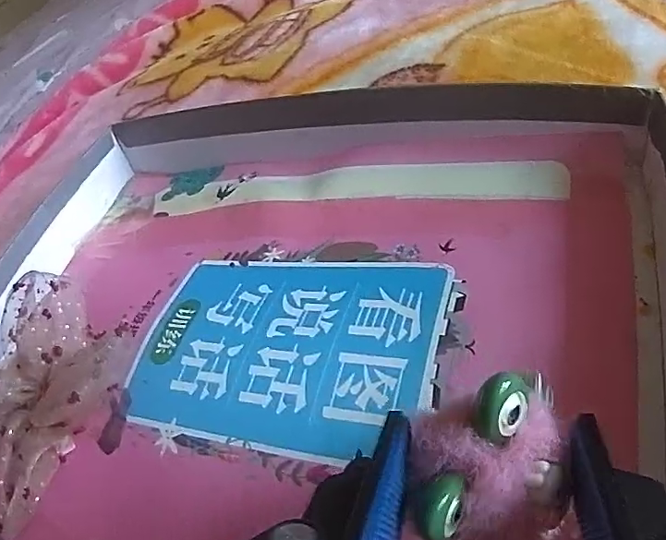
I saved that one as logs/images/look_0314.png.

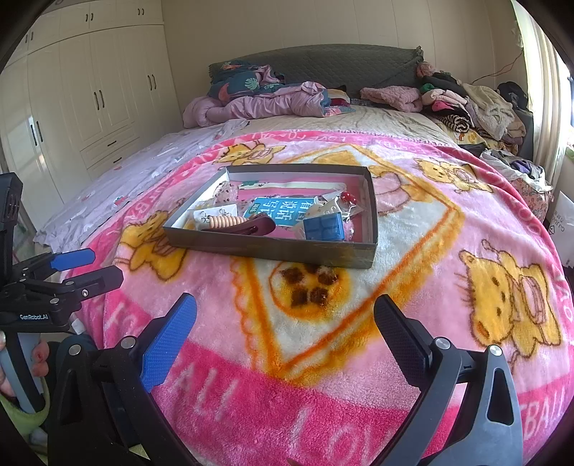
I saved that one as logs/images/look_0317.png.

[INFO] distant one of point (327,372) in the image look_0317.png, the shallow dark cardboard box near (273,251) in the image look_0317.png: The shallow dark cardboard box near (273,251) in the image look_0317.png
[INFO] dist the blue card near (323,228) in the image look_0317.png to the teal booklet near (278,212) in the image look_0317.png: 5.1 in
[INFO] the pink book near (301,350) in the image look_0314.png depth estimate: 8.0 in
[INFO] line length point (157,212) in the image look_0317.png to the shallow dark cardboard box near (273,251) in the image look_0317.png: 13.2 in
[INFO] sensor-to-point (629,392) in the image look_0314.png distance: 6.1 in
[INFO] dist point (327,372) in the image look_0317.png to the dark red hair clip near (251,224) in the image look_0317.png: 8.1 in
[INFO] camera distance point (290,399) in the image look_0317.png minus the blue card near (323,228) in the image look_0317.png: -3.5 in
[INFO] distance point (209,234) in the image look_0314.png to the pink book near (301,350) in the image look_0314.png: 3.9 in
